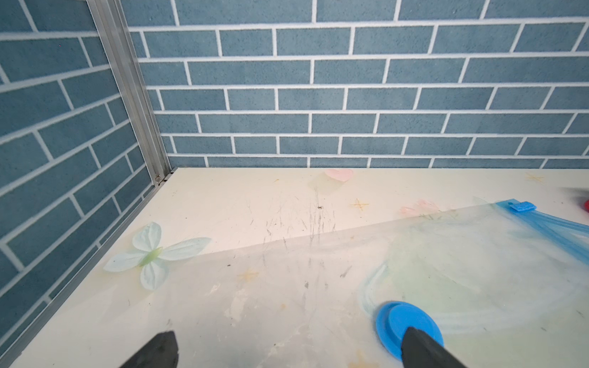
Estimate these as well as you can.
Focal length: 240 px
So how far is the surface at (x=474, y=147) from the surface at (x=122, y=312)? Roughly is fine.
59 cm

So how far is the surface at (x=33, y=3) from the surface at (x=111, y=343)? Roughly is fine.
37 cm

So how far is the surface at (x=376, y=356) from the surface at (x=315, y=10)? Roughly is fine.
42 cm

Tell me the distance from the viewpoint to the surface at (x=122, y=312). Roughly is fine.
22 cm

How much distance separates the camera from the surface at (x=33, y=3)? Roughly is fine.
28 cm

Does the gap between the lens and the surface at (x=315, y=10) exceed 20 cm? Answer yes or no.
yes

